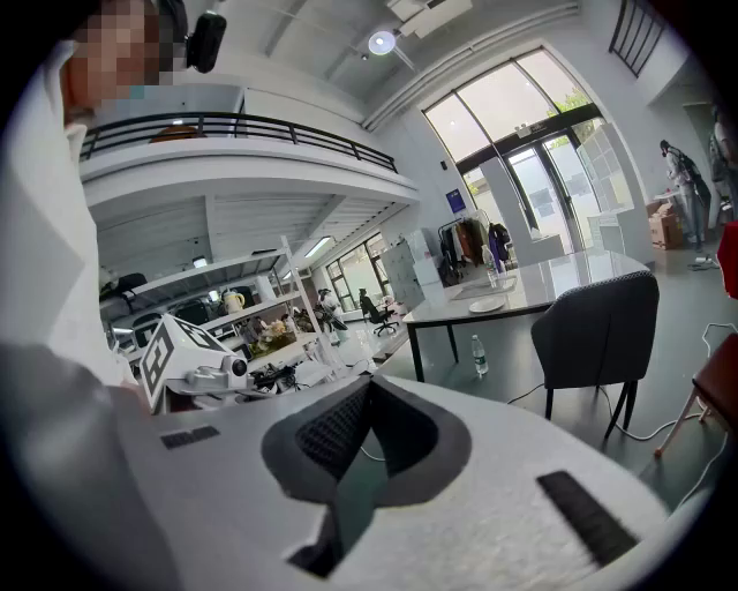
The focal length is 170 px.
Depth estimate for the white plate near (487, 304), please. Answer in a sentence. Its depth is about 0.67 meters.
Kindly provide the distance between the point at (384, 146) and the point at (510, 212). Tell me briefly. 3.92 meters
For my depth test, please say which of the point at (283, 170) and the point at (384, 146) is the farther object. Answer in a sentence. The point at (384, 146) sits farther back.
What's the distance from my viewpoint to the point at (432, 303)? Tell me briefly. Around 1.08 meters.
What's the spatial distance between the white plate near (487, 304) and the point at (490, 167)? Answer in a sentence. It comes to 2.15 meters.
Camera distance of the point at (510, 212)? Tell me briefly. Close to 1.73 meters.
